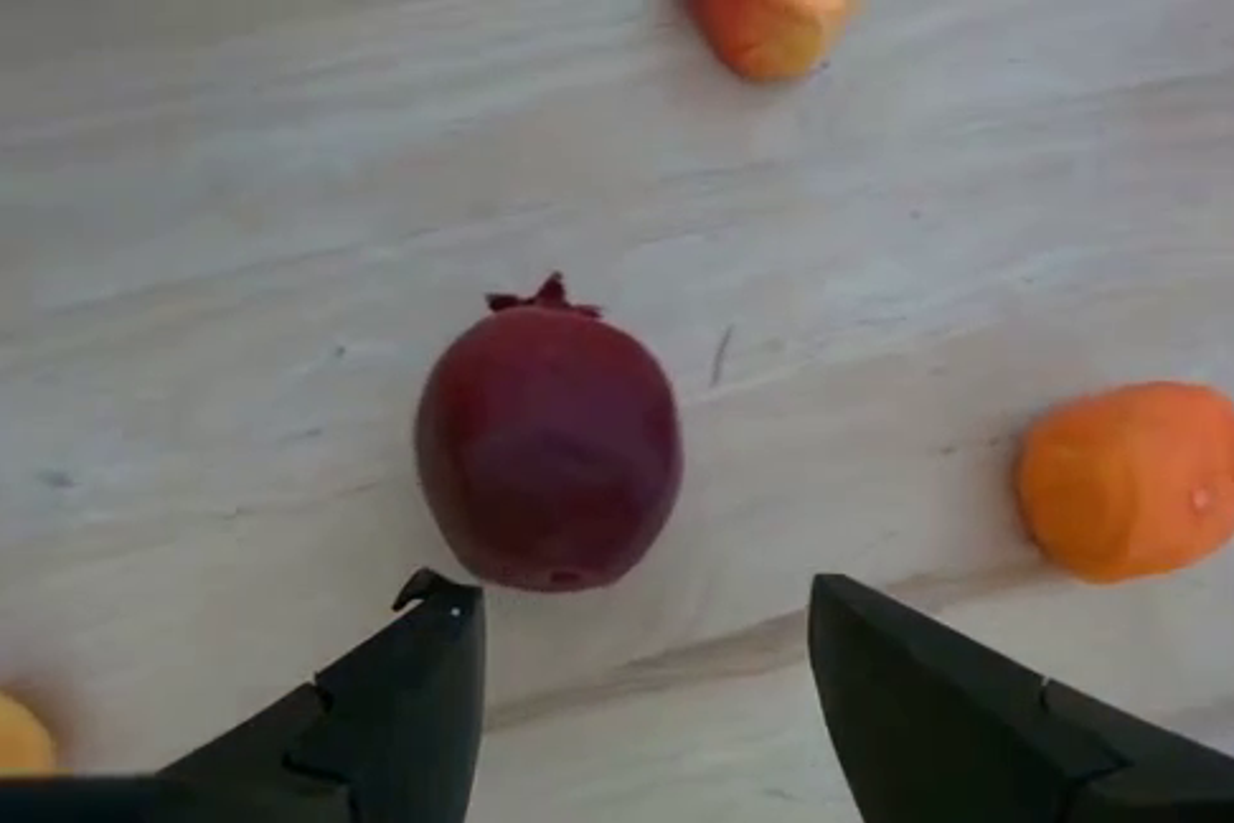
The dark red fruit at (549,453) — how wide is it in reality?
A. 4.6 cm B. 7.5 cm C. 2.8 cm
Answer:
A
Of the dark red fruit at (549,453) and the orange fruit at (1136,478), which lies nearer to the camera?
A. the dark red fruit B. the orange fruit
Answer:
A
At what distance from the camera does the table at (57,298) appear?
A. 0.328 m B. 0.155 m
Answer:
B
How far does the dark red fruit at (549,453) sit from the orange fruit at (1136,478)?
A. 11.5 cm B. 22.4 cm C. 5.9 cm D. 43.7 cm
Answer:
A
